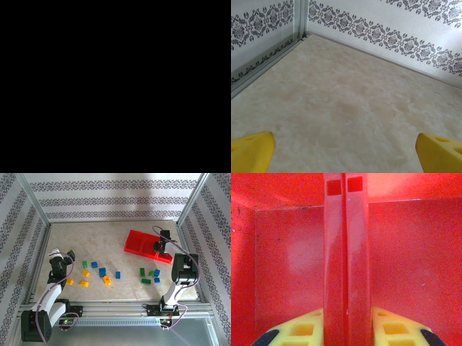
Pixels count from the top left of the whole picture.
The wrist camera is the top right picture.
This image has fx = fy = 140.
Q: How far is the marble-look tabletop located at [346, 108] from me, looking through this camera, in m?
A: About 0.324 metres.
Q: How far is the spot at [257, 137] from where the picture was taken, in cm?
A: About 8.0 centimetres.
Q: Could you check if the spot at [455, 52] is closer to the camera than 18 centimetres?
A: No.
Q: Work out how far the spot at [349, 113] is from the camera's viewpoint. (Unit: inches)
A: About 12.4 inches.
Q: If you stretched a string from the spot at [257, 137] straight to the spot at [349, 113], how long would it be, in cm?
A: About 24.5 centimetres.
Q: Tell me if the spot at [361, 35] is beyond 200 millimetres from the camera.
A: Yes.
